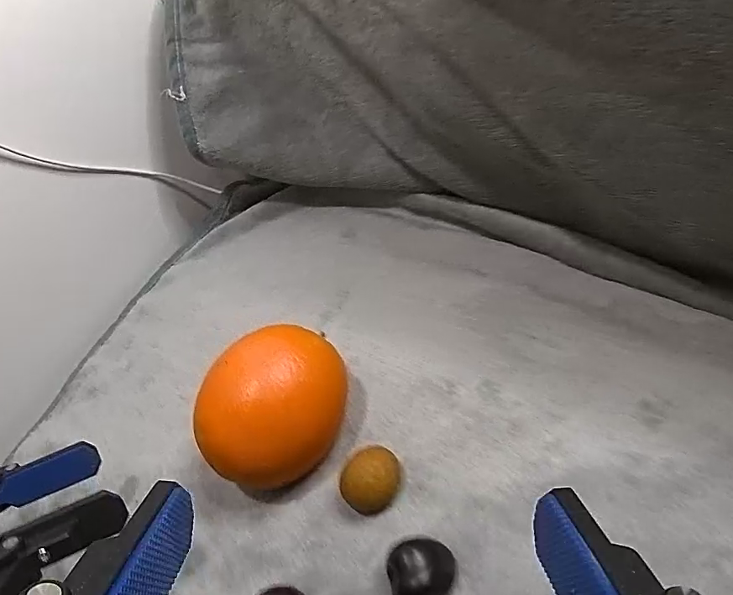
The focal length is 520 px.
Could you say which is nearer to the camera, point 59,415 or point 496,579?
point 496,579

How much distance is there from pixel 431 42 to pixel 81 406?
0.315m

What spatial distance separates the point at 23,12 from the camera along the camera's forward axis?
0.257 m

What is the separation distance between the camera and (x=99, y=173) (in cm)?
34.1

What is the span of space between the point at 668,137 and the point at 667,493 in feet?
0.438

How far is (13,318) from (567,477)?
364mm

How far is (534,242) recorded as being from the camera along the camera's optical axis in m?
0.267

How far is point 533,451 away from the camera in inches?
7.66

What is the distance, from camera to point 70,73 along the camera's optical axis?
0.299 metres

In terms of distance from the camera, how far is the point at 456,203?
29.8 cm

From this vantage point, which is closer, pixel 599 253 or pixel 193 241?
pixel 599 253

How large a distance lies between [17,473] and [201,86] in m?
0.264

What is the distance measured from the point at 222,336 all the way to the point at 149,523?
8.90 inches

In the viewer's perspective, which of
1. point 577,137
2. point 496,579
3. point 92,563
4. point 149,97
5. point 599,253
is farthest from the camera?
point 149,97

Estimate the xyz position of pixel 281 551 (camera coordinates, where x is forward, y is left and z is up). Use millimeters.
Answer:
(203, 37, -110)

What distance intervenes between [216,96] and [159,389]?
19.7cm

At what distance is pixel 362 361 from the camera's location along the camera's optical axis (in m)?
0.258

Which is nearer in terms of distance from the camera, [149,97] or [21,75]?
[21,75]

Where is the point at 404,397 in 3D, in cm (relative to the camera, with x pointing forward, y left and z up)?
(23.5, -1.8, -4.6)

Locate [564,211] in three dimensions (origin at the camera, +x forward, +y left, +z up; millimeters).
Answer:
(246, -100, 45)

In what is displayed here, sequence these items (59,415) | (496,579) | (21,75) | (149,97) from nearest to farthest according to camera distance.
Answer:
(496,579)
(21,75)
(59,415)
(149,97)

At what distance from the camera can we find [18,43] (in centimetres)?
26.3

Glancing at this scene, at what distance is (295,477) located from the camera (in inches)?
8.40
